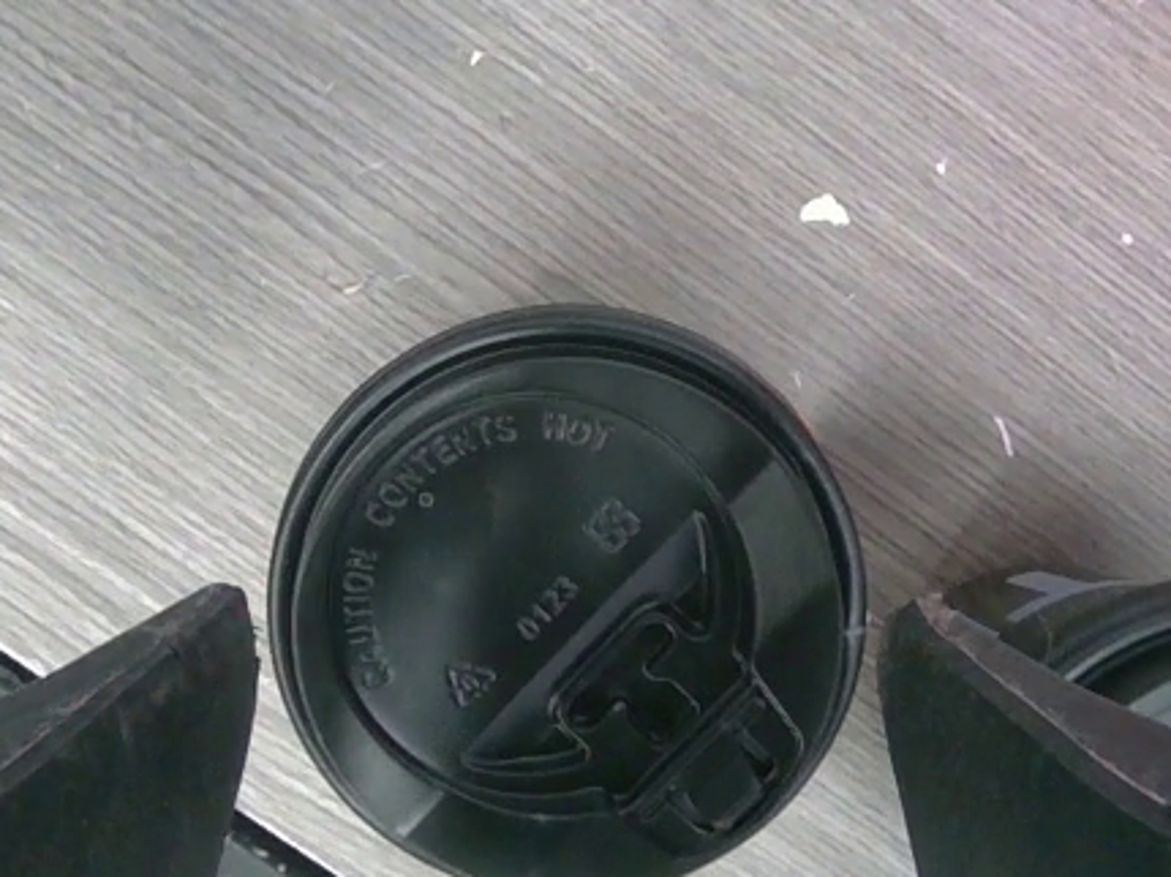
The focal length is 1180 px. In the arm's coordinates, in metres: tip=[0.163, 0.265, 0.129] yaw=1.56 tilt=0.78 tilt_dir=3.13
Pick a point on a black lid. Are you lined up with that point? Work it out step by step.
Black lid: pixel (573, 603)
Going straight down, the gripper lands at: (566, 599)
Offset right in the picture ≈ 0.001 m
Offset up in the picture ≈ -0.001 m
Picture right, in the arm's axes = (cos(yaw), sin(yaw)) = (cos(1.56), sin(1.56)) = (0.011, 1.000)
Picture up, in the arm's axes = (-sin(yaw), cos(yaw)) = (-1.000, 0.011)
Move = offset right × picture right + offset up × picture up = 0.001 × (0.011, 1.000) + (-0.001) × (-1.000, 0.011) = (0.001, 0.001) m
Goal = tip + move = (0.163, 0.265) + (0.001, 0.001) = (0.164, 0.266) m
Distance to move = √(0.001² + 0.001²) = 0.001 m
Lined up (within 0.02 m)? 0.001 < 0.02, so yes
